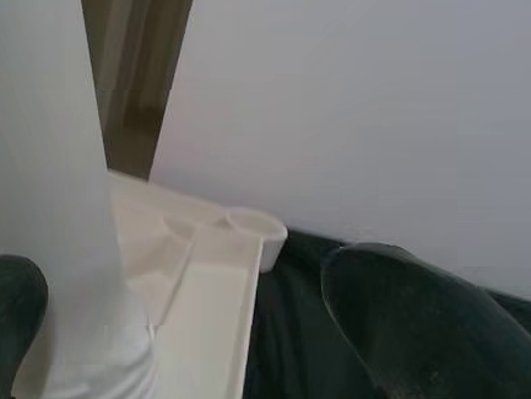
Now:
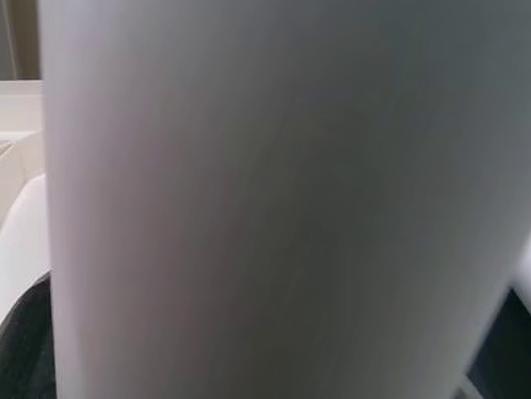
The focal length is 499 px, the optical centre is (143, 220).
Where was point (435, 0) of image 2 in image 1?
out of view
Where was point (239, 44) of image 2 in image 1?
out of view
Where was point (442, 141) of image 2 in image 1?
out of view
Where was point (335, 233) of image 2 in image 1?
out of view
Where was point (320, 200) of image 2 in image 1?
out of view
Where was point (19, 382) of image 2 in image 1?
on the gripper
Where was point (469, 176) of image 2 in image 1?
out of view
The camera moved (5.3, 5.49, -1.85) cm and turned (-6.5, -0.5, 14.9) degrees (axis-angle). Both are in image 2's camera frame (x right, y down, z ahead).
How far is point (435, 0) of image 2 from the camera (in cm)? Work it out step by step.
Same point in image 1: out of view, so can't triangulate
Estimated depth ≈ 4.1 cm
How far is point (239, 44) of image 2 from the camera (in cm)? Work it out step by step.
Same point in image 1: out of view, so can't triangulate
Estimated depth ≈ 4.3 cm
